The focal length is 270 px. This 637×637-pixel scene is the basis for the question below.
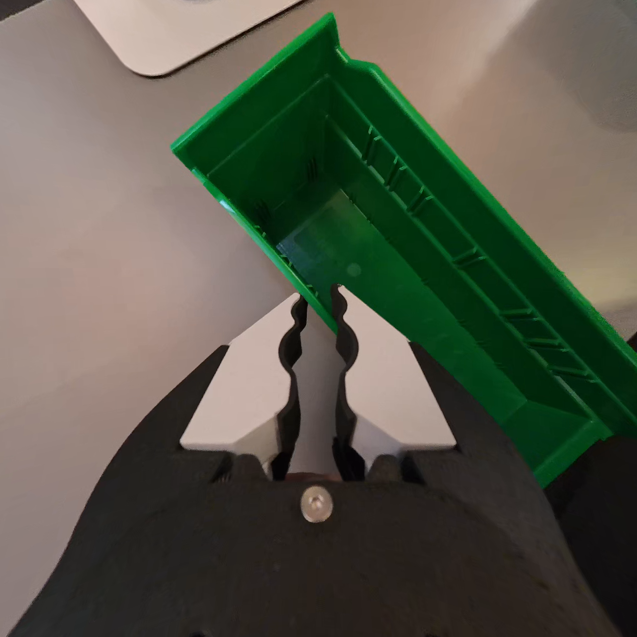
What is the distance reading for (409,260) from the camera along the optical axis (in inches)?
8.65

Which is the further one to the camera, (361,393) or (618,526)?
(618,526)

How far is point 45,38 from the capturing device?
238 mm

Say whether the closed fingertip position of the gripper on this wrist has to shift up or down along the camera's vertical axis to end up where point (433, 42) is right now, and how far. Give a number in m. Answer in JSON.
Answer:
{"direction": "up", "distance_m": 0.267}

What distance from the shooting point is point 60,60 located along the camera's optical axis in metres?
0.237

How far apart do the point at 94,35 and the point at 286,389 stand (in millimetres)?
377

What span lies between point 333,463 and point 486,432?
176 millimetres

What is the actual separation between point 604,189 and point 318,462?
38.2 cm

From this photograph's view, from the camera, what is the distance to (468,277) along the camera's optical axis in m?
0.177

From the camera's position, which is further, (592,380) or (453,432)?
(592,380)

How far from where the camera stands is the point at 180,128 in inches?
9.42

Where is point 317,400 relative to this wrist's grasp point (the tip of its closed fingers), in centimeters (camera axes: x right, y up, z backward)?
(-0.1, -8.3, -6.9)

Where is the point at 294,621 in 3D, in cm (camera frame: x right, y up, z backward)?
(-0.3, -4.2, -3.7)

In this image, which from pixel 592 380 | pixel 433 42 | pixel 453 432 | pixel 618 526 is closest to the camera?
pixel 453 432

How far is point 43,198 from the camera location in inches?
8.71

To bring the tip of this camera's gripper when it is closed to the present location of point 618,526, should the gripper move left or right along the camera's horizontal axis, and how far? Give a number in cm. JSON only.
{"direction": "right", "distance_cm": 25.8}

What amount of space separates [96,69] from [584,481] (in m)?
0.571

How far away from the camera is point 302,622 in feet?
0.122

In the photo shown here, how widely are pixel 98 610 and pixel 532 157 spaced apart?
0.391 meters

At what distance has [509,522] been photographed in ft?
0.164

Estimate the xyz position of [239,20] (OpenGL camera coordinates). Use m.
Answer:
(-0.075, 0.283, -0.253)

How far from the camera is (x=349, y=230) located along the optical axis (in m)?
0.227

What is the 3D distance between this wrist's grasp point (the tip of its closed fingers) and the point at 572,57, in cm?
40.1

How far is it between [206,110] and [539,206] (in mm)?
328

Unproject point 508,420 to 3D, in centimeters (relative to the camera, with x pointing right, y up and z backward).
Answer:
(15.6, -8.3, -21.9)

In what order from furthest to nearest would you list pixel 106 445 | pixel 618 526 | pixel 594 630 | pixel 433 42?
pixel 433 42
pixel 618 526
pixel 106 445
pixel 594 630

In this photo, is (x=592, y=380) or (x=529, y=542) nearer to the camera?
(x=529, y=542)
